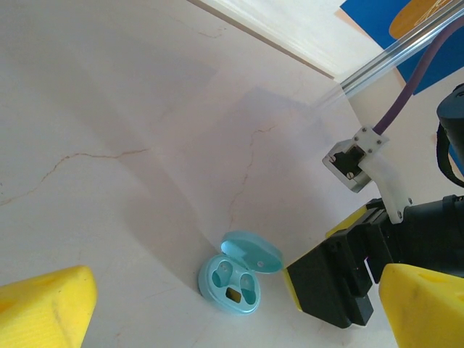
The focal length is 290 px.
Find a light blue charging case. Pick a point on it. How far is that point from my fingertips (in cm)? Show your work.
Where the fingertips would meet: pixel (237, 279), depth ≈ 9.4 cm
Light blue charging case: pixel (228, 280), depth ≈ 23.1 cm
Ahead = object depth − fingertip depth = 23.1 − 9.4 = 13.7 cm
Right of the fingertips ≈ -0.5 cm
Down from the fingertips ≈ 5.2 cm
Total distance = √(ahead² + right² + down²) = √(13.7² + (-0.5)² + 5.2²) = 14.7 cm
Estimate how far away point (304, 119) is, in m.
0.52
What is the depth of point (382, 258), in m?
0.19
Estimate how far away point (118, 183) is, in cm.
22.7
